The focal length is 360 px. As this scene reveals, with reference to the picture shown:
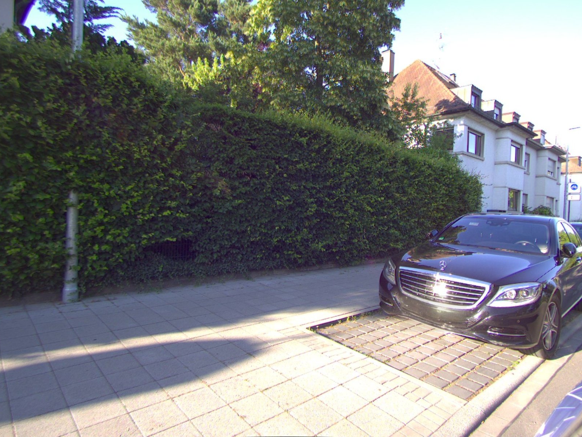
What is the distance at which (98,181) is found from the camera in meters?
4.83

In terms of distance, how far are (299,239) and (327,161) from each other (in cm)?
162

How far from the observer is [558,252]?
446 centimetres

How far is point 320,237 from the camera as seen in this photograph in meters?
7.65

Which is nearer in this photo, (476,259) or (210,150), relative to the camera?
(476,259)

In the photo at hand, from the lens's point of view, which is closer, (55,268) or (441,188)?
(55,268)

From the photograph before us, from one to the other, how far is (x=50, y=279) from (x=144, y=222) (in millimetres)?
1338

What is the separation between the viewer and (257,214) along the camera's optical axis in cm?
656

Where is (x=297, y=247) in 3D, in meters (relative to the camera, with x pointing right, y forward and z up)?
(0.13, 7.30, -0.57)

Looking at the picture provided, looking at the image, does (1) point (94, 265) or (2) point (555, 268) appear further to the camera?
(1) point (94, 265)

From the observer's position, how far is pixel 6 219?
424 centimetres

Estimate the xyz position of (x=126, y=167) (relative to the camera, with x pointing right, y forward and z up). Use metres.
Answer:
(-2.29, 4.99, 0.68)

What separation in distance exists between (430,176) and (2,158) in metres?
9.80

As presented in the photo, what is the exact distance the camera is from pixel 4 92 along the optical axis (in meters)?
3.99

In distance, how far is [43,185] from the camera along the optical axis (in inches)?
174

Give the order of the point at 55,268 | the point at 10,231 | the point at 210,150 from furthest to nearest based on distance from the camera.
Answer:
the point at 210,150 → the point at 55,268 → the point at 10,231

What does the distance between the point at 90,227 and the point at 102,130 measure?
4.04ft

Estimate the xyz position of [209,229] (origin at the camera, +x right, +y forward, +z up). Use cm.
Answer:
(-138, 607, -17)

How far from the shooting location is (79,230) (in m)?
4.72

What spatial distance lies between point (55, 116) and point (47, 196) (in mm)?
938

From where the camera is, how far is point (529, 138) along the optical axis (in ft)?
85.9

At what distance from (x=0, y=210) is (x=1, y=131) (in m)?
0.86

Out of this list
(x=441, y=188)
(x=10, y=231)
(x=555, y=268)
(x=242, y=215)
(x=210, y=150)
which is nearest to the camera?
(x=555, y=268)
